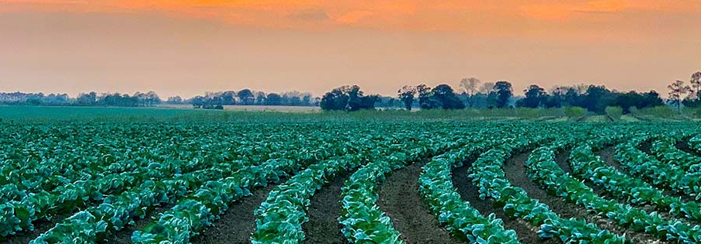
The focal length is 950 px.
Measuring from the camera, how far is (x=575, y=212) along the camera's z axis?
1790 centimetres

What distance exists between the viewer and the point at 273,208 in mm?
14655

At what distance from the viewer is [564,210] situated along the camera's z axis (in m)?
18.3

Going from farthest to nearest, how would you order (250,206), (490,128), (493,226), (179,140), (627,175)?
1. (490,128)
2. (179,140)
3. (627,175)
4. (250,206)
5. (493,226)

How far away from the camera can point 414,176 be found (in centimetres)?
2486

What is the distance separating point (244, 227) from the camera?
15315 millimetres

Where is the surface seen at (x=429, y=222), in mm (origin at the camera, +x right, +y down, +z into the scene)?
(1311, 1677, 16000)

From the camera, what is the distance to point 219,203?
16.4 meters

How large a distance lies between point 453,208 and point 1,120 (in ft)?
212

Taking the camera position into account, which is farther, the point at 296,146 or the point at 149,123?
the point at 149,123

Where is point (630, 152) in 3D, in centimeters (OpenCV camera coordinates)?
(822, 89, 2885)

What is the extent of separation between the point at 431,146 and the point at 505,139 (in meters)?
6.33

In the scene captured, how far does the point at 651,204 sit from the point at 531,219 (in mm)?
3935

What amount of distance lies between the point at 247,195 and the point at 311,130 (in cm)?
3170

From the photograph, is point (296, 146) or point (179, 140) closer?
point (296, 146)

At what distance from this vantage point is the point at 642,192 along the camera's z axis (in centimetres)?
1810

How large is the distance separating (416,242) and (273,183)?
8347 millimetres

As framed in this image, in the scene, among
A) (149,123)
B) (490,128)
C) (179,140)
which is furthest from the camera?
(149,123)

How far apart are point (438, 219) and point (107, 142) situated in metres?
22.6

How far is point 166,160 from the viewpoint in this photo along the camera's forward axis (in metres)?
25.3

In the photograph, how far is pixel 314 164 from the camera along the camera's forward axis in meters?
25.6

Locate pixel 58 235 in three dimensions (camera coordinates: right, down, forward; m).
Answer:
(-3.56, 1.39, 11.34)

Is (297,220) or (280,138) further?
(280,138)
